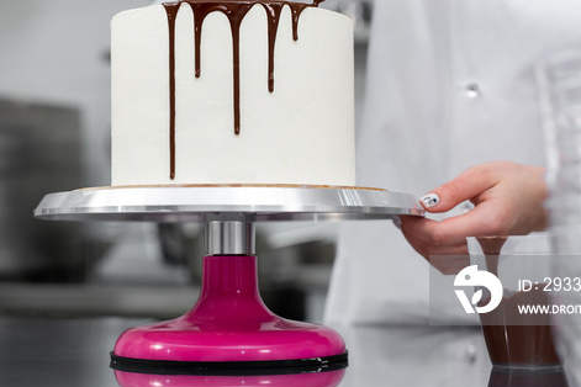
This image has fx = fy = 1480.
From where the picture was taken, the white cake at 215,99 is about 118 centimetres away.
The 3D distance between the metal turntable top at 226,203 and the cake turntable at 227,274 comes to 16 centimetres.
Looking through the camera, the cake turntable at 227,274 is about 121 centimetres away.
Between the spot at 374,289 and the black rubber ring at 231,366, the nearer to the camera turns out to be the black rubber ring at 231,366.
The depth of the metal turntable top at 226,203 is 106 centimetres.
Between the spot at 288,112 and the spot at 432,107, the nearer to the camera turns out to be the spot at 288,112.
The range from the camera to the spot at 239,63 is 119 centimetres.
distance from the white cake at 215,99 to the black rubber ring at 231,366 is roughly 21 centimetres
